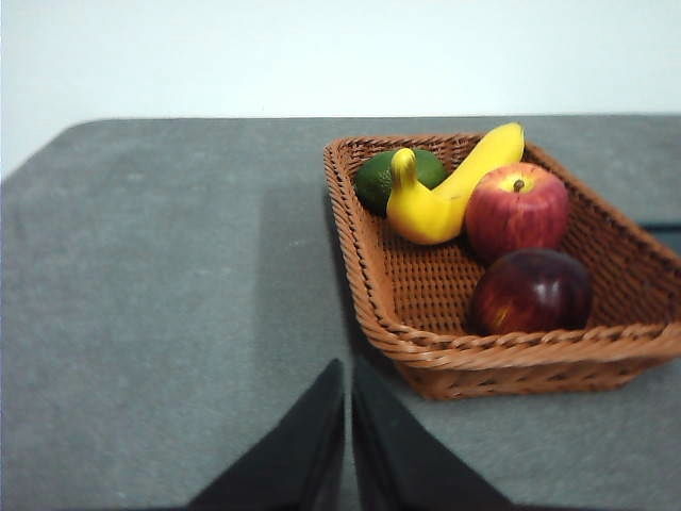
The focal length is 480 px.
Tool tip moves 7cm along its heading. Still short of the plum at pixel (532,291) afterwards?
Yes.
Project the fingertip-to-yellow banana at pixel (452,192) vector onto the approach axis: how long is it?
26.5cm.
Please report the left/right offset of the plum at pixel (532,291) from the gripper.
Right by 9.5cm.
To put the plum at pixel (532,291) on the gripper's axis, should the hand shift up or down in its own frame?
Down.
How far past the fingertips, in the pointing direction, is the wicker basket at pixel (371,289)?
12.5cm.
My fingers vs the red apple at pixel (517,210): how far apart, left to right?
Right by 11.1cm.
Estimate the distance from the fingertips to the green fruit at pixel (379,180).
29.8cm.
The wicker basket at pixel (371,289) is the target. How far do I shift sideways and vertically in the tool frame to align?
Right by 1.1cm, down by 3.3cm.
